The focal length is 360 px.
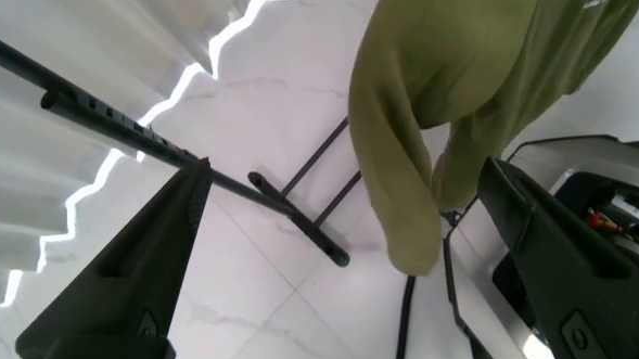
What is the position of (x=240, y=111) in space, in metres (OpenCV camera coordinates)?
(-0.273, -0.235, 1.205)

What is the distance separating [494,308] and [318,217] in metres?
0.529

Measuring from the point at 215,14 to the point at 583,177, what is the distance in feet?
3.829

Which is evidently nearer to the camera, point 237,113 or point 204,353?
point 204,353

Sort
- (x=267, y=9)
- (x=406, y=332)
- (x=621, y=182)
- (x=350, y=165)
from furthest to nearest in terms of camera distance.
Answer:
1. (x=267, y=9)
2. (x=350, y=165)
3. (x=406, y=332)
4. (x=621, y=182)

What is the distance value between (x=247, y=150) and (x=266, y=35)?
1.438ft

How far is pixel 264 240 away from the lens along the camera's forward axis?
106.2 centimetres

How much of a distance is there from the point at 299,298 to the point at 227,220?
1.105 feet

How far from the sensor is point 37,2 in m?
0.837

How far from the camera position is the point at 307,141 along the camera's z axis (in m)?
1.107

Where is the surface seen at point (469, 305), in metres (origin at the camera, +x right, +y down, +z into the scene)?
(0.277, 0.233, 0.652)

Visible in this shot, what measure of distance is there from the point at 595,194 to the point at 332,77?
77.0cm

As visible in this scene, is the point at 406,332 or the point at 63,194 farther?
the point at 63,194

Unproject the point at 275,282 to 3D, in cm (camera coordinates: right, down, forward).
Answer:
(-13.0, 29.8, 102.0)

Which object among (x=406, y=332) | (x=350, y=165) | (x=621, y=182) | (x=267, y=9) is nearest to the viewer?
(x=621, y=182)

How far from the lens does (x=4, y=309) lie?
1.238m

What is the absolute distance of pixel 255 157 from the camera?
1142 millimetres

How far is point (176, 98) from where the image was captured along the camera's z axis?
4.195 feet

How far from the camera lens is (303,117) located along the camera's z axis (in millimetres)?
1133

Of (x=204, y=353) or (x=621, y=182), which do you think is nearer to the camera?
(x=621, y=182)

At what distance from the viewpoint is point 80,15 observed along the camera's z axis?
0.921 m

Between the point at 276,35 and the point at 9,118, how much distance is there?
833mm

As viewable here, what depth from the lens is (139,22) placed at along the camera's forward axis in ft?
3.406
